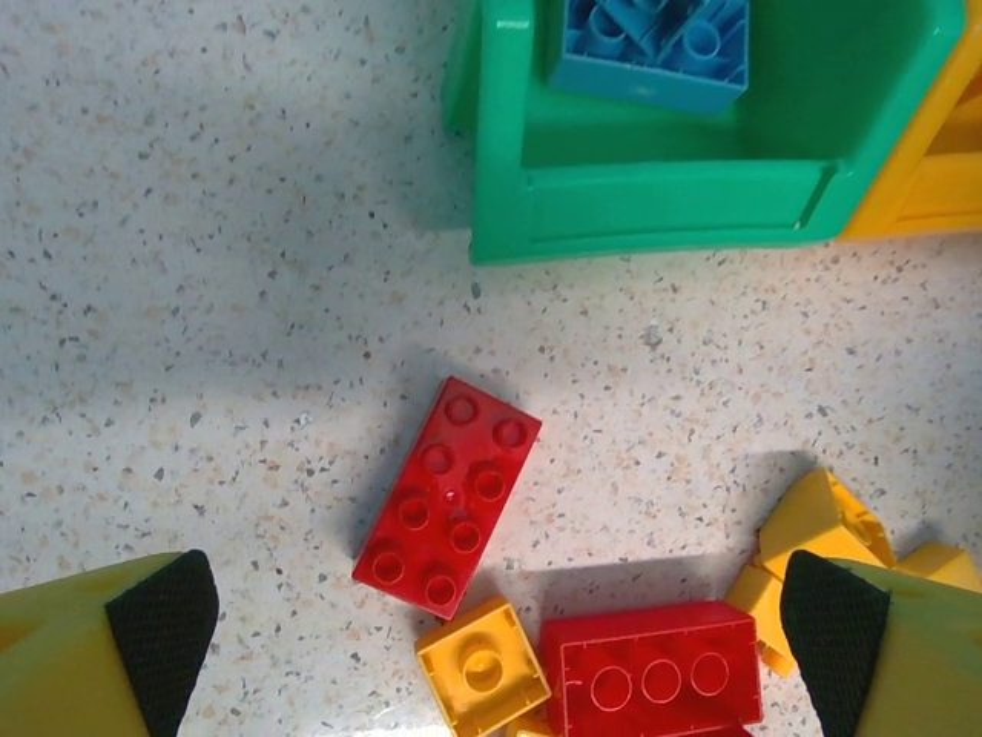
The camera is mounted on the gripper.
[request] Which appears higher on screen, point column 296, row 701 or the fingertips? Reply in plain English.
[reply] In the camera image, the fingertips appear higher than point column 296, row 701.
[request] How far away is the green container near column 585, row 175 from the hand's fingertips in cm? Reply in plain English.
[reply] From the fingertips, the distance to the green container near column 585, row 175 comes to 11.2 cm.
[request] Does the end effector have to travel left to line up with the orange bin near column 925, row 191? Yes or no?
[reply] no
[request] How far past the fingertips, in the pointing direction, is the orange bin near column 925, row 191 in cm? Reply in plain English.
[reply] In the gripper's forward direction, the gap from the tips to the orange bin near column 925, row 191 measures 12.8 cm.
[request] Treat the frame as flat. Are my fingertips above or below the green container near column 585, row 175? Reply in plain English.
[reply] The fingertips appear below the green container near column 585, row 175 in the frame.
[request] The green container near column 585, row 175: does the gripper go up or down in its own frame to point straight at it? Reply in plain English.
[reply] To aim directly at the green container near column 585, row 175, the end effector must shift, in its own frame, up.
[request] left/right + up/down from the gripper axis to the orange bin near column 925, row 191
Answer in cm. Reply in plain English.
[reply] The alignment correction needed for the orange bin near column 925, row 191 in the gripper's frame is 13.5 cm right and 3.7 cm up.
